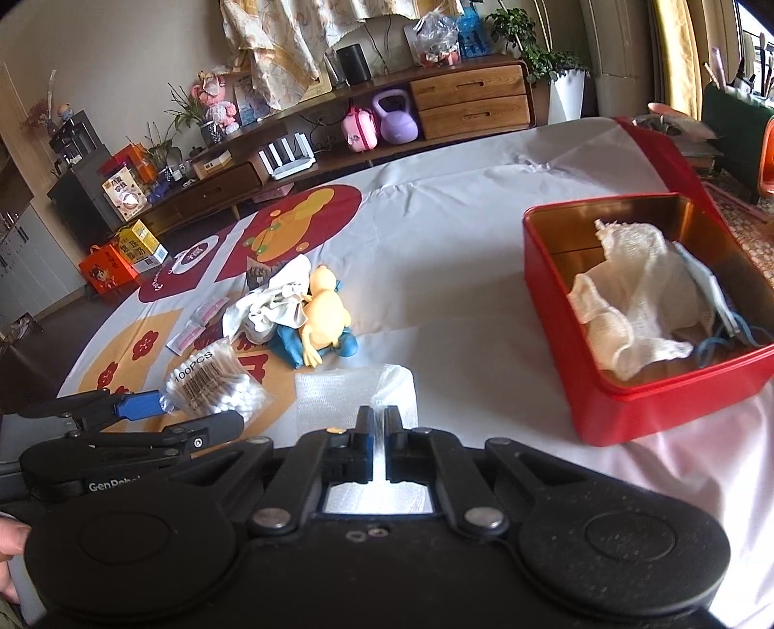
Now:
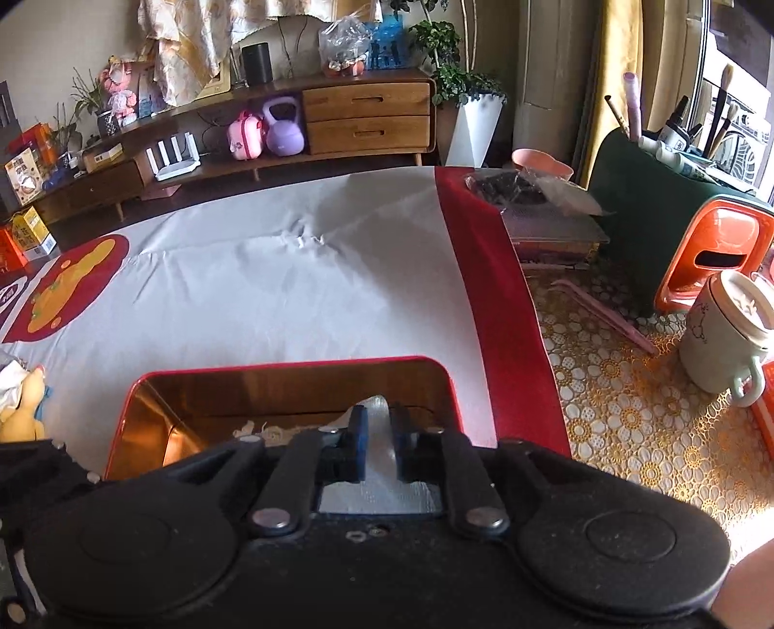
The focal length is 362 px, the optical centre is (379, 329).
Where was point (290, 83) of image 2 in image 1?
[390, 78]
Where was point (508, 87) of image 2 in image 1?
[586, 62]
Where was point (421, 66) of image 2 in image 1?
[503, 51]
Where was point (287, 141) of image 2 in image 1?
[402, 129]
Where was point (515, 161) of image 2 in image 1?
[652, 109]
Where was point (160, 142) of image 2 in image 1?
[270, 144]
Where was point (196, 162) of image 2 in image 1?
[311, 159]
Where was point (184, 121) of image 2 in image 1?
[291, 123]
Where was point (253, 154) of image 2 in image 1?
[370, 144]
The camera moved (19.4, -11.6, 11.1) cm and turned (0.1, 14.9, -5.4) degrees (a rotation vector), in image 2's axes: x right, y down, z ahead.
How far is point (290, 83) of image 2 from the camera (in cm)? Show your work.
Match in image 1: (390, 78)
Lens distortion: too large to triangulate
Depth by eye ≈ 123.6 cm
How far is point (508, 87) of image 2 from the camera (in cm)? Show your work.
Match in image 1: (586, 62)
Lens distortion: too large to triangulate
Depth by eye ≈ 125.7 cm
